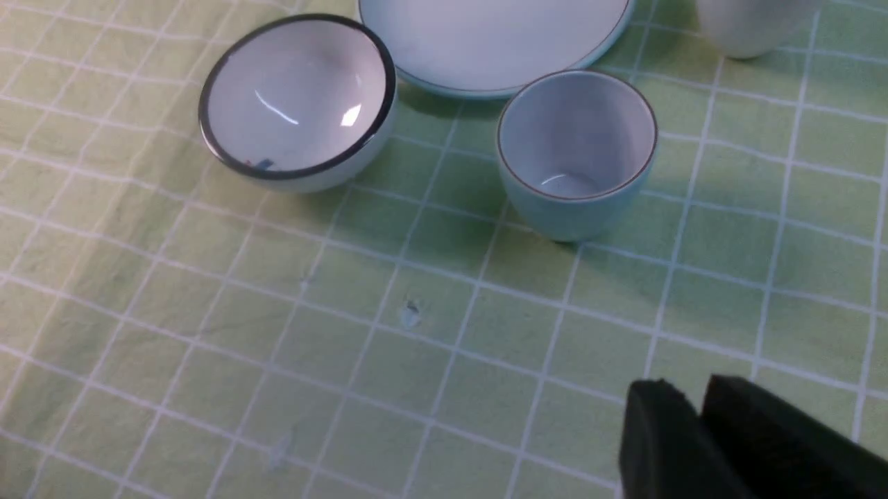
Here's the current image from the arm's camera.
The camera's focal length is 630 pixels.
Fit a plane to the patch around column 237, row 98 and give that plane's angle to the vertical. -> 42°
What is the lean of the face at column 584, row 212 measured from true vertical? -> 4°
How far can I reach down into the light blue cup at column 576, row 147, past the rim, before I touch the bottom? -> 2.9 inches
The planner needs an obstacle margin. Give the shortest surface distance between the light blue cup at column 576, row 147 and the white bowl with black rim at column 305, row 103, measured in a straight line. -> 2.6 inches
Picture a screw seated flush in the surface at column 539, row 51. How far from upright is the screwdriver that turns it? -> 5°
